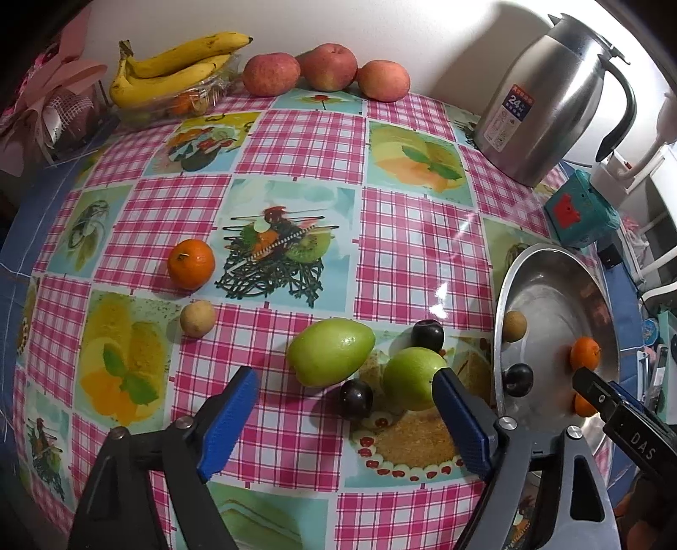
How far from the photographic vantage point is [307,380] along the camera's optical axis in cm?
13.8

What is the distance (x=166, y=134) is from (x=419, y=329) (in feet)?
1.20

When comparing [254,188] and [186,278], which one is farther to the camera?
[254,188]

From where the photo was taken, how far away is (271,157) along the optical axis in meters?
0.22

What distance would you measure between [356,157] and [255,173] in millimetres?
100

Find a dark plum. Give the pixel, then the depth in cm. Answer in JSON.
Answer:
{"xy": [356, 398], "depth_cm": 14.4}

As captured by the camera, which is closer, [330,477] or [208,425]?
[208,425]

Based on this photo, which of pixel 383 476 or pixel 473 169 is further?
pixel 473 169

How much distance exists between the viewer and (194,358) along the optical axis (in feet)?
0.52

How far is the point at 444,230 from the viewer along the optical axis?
218mm

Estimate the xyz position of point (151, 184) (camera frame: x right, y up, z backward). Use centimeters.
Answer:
(-20.3, 12.0, -20.0)

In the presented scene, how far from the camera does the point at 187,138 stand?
0.22 metres

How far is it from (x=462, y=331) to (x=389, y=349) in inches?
2.49

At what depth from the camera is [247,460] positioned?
0.14 metres

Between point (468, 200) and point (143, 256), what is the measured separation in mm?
318

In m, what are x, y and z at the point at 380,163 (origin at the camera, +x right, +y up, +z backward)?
(0.037, 0.135, -0.233)

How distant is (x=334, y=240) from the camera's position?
20.0 cm

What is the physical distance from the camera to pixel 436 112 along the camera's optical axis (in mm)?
298
